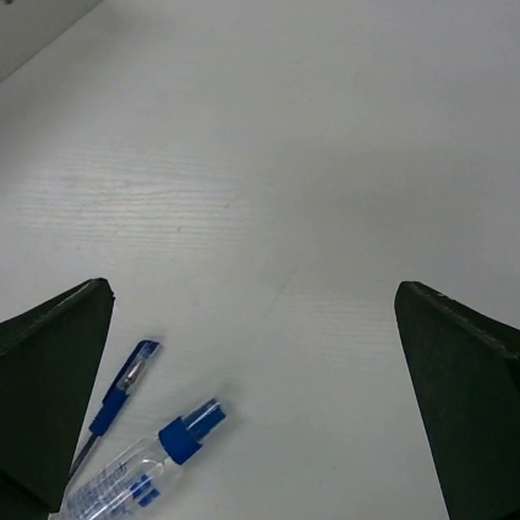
| jaw tip to the blue pen distance | 185 millimetres |
